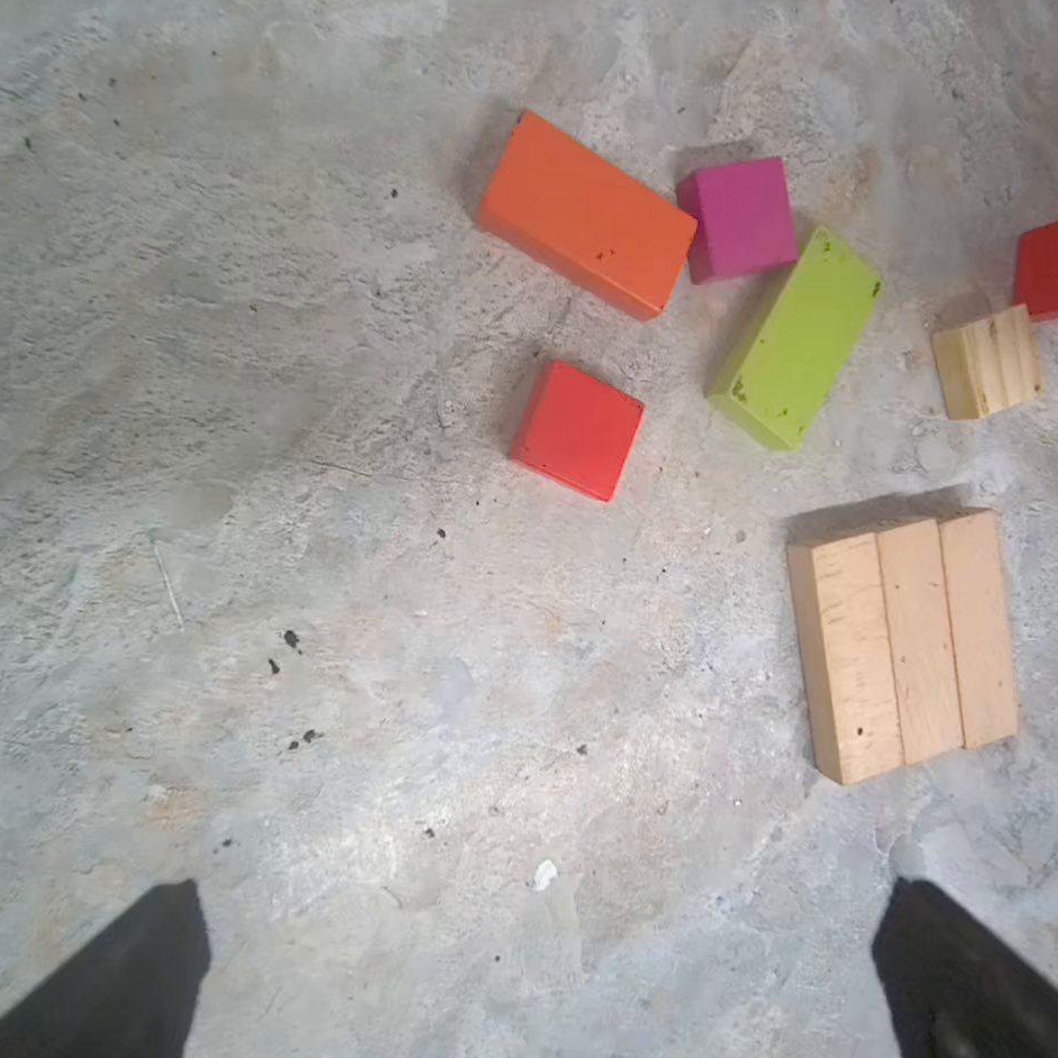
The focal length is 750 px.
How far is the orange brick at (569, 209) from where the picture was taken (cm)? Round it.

About 21 centimetres

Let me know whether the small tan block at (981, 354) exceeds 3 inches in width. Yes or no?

No

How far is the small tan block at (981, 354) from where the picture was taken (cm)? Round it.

About 25 centimetres

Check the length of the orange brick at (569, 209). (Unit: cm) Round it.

About 6 centimetres

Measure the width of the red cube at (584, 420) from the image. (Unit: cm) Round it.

About 3 centimetres

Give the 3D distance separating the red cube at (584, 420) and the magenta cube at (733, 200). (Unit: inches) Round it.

About 3 inches

